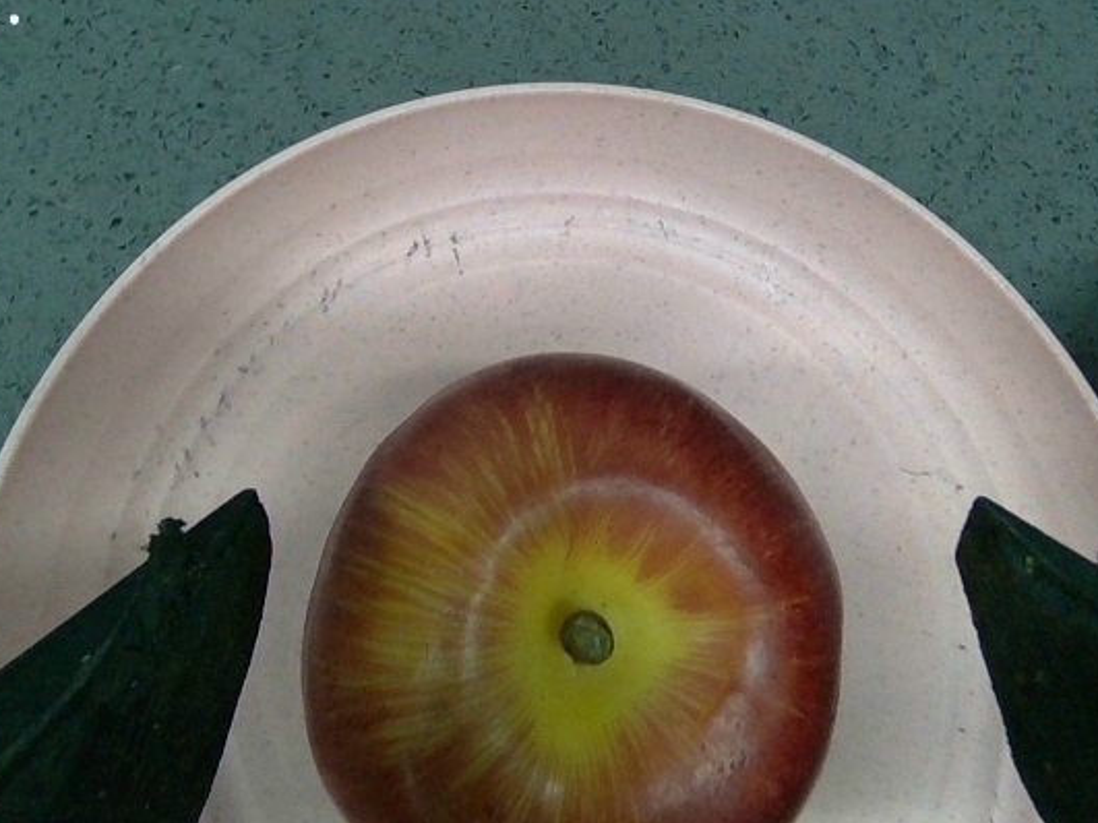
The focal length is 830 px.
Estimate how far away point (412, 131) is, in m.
0.174
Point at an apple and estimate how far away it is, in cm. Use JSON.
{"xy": [569, 652], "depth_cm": 9.6}
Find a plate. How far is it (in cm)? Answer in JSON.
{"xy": [455, 232], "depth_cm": 18.4}
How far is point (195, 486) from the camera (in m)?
0.162
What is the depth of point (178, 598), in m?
0.079
